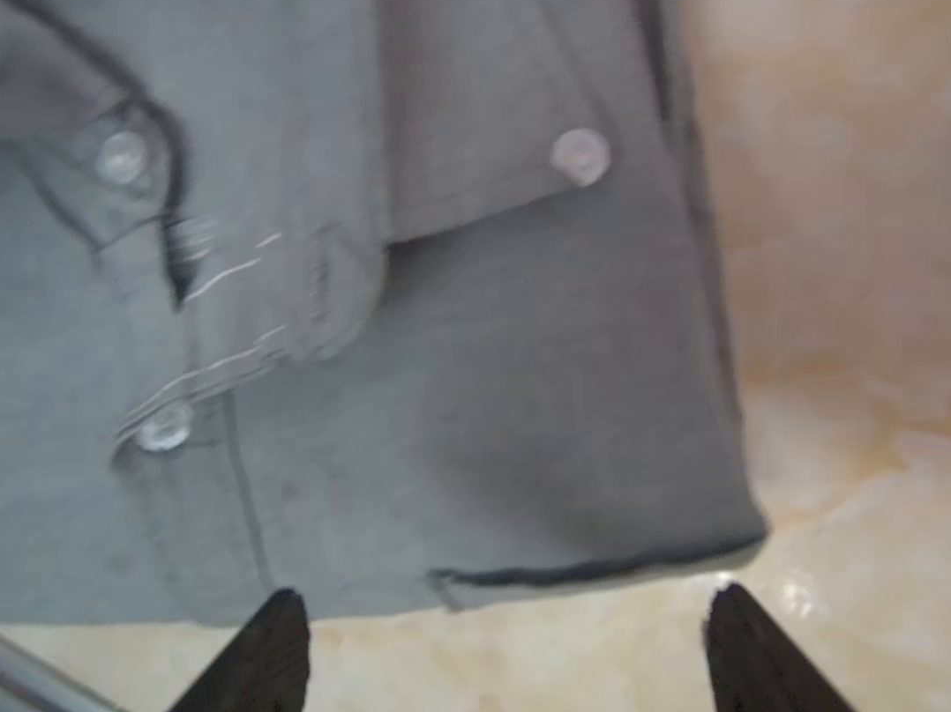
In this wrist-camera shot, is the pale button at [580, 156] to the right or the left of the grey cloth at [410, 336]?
right

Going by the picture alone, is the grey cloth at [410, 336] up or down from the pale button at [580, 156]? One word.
down

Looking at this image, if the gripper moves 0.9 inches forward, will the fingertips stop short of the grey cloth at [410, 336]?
Yes.

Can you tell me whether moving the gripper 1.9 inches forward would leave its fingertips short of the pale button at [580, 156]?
Yes.

